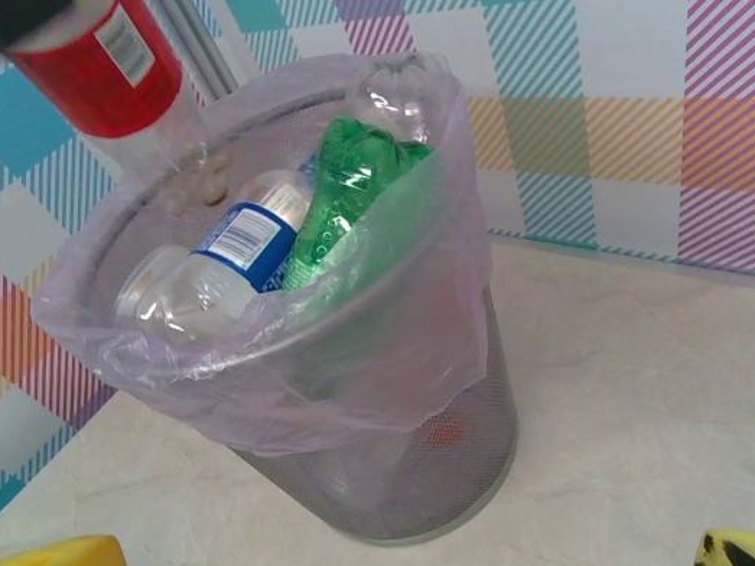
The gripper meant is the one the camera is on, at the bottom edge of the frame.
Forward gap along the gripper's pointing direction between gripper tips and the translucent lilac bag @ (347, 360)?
17.5 cm
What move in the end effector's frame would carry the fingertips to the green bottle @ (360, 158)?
2.1 cm to the left, 3.6 cm up, 20.6 cm forward
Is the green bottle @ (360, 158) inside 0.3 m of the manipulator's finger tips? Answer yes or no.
yes
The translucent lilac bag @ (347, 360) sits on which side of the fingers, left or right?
left
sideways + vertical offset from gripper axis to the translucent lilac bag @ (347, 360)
2.8 cm to the left, 5.3 cm down
